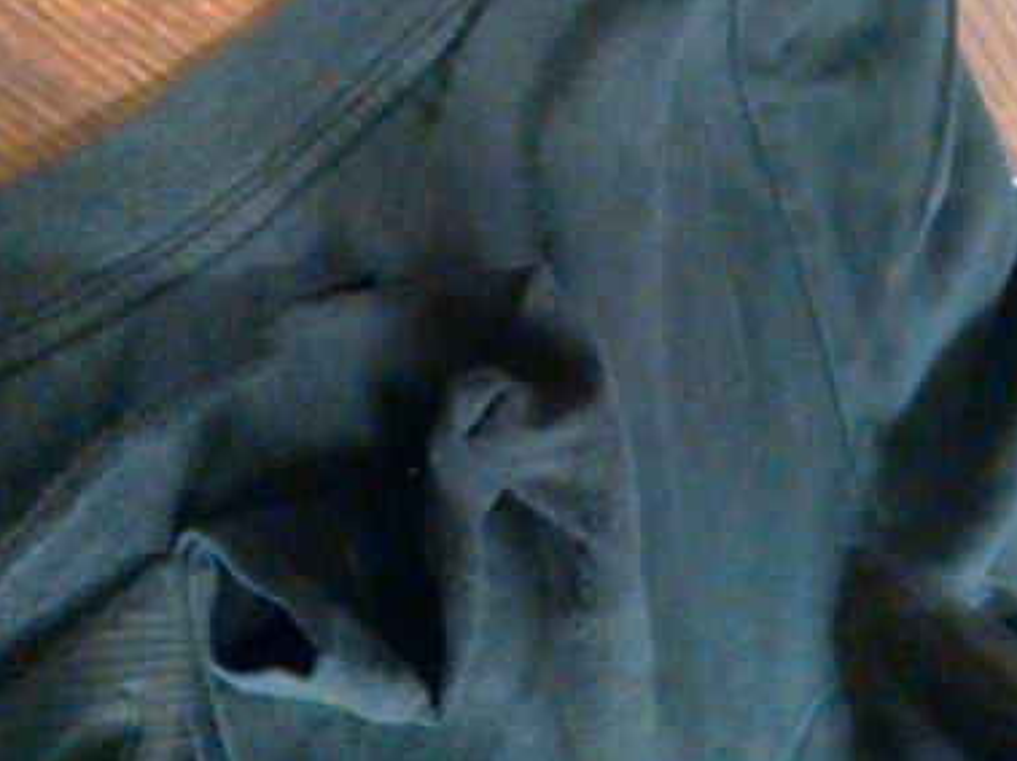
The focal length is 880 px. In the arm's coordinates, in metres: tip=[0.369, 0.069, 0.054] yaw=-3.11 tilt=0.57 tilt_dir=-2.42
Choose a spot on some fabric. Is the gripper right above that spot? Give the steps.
Fabric: pixel (364, 436)
Spot straight below the gripper: (350, 451)
Gap right in the picture ~ 0.003 m
Gap up in the picture ~ 0.002 m
Picture right, in the arm's axes = (cos(yaw), sin(yaw)) = (cos(-3.11), sin(-3.11)) = (-1.000, -0.032)
Picture up, in the arm's axes = (-sin(yaw), cos(yaw)) = (0.032, -1.000)
Move = gap right * picture right + gap up * picture up = 0.003 * (-1.000, -0.032) + 0.002 * (0.032, -1.000) = (-0.003, -0.002) m
New position = tip + move = (0.369, 0.069) + (-0.003, -0.002) = (0.366, 0.067) m
Distance to move = sqrt((-0.003)**2 + (-0.002)**2) = 0.004 m
Lined up (within 0.02 m)? 0.004 < 0.02, so yes
